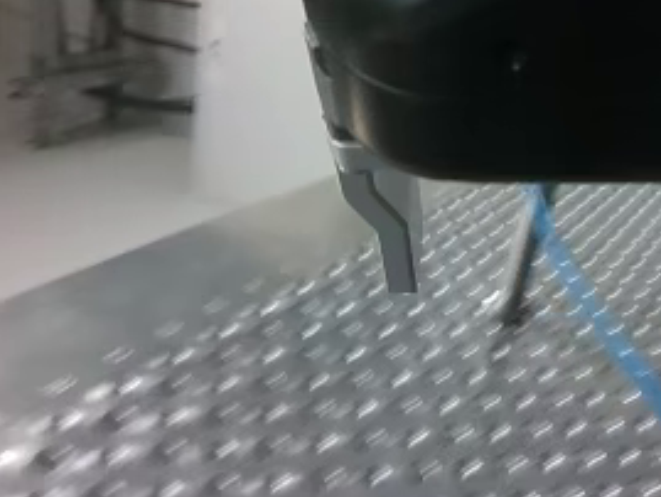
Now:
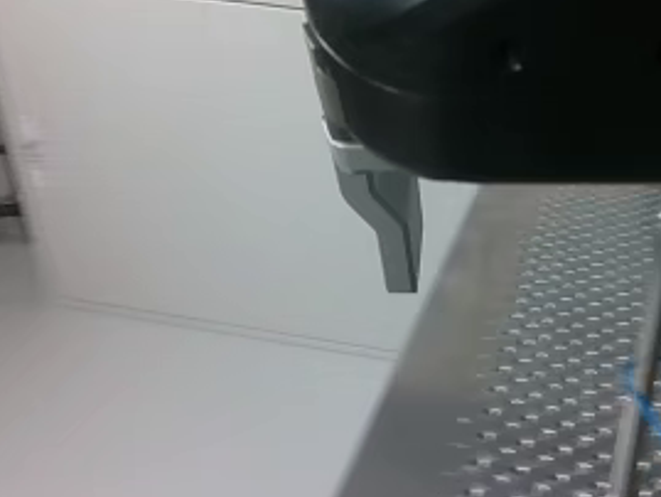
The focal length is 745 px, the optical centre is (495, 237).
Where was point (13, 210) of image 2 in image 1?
[188, 108]
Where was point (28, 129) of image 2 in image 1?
[218, 29]
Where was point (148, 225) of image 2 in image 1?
[291, 140]
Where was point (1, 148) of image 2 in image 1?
[196, 49]
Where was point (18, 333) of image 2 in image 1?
[159, 209]
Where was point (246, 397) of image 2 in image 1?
hidden
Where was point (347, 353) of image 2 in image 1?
hidden
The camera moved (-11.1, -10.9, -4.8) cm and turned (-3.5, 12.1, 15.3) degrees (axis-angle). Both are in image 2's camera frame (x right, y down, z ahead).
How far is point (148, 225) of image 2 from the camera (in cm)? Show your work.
Same point in image 1: (291, 140)
Lens distortion: small
Corrected for the turn = (291, 140) rotated by (3.5, -12.1, -15.3) degrees = (80, 168)
Disparity in x = 80 − 148 = -68 px
Pixels from centre = 80 − 495 = -415 px
Depth = (focal length × move right − pixels from centre × move ahead) ÷ disparity = (745 × (-11.1) − (-415) × (-4.8)) ÷ (-68) = (-8269.5 − 1992) ÷ (-68) = -10261.5 ÷ (-68) = 150.9 cm
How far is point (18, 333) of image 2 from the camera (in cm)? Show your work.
Same point in image 1: (159, 209)
Lens distortion: small
Corrected for the turn = (159, 209) rotated by (3.5, -12.1, -15.3) degrees = (-53, 282)
Disparity in x = -53 − 18 = -71 px
Pixels from centre = -53 − 495 = -548 px
Depth = (focal length × move right − pixels from centre × move ahead) ÷ disparity = (745 × (-11.1) − (-548) × (-4.8)) ÷ (-71) = (-8269.5 − 2630.4) ÷ (-71) = -10899.9 ÷ (-71) = 153.5 cm
